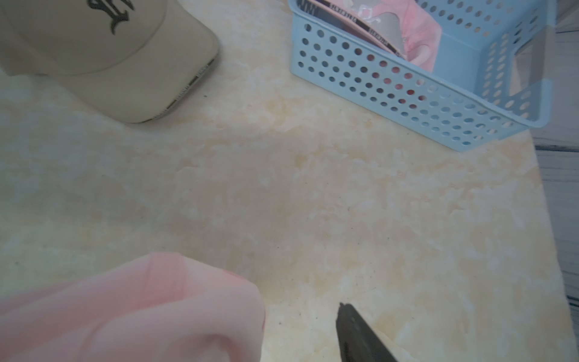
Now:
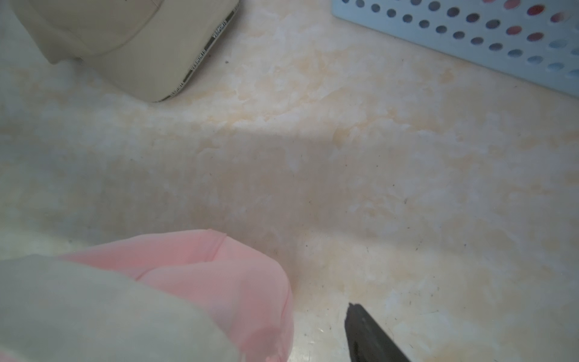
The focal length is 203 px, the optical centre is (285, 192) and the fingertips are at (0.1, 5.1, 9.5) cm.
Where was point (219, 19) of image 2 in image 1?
[203, 63]
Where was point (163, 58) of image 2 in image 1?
[147, 87]
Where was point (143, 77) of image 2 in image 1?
[123, 101]
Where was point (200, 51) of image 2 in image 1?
[185, 86]
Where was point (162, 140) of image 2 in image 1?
[139, 158]
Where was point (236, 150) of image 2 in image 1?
[214, 169]
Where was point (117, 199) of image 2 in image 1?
[86, 214]
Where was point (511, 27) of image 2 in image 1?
[400, 99]
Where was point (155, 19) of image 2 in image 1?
[142, 54]
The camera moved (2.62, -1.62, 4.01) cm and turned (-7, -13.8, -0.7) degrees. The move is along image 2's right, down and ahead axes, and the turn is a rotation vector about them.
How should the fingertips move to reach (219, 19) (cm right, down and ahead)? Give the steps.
Match in image 1: (203, 63)
Lens distortion: small
With the camera's turn undone = (203, 63) rotated by (7, 13.8, 0.7) degrees = (253, 35)
Shift in x = 253 - 219 = 34 px
Pixels from centre = 253 - 285 = -32 px
Depth = (focal length · move right - pixels from centre · move ahead) / shift = (203 · 2.62 - (-32) · 4.01) / 34 = (531.86 - (-128.32)) / 34 = 660.18 / 34 = 19.4 cm
Right of the camera ≈ -6.3 cm
Down from the camera ≈ -15.5 cm
Offset = (right, down, depth) - fingertips = (-6.3, -15.5, 19.4) - (0.1, 5.1, 9.5) = (-6.4, -20.6, 9.9) cm
Between the fingers? no
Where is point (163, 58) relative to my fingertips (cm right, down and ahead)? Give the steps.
Match in image 1: (147, 87)
Lens distortion: small
With the camera's turn undone = (147, 87) rotated by (7, 13.8, 0.7) degrees = (204, 68)
Shift in x = 204 - 163 = 41 px
Pixels from centre = 204 - 285 = -81 px
Depth = (focal length · move right - pixels from centre · move ahead) / shift = (203 · 2.62 - (-81) · 4.01) / 41 = (531.86 - (-324.81)) / 41 = 856.67 / 41 = 20.9 cm
Right of the camera ≈ -12.6 cm
Down from the camera ≈ -13.0 cm
Offset = (right, down, depth) - fingertips = (-12.6, -13.0, 20.9) - (0.1, 5.1, 9.5) = (-12.7, -18.1, 11.4) cm
Between the fingers? no
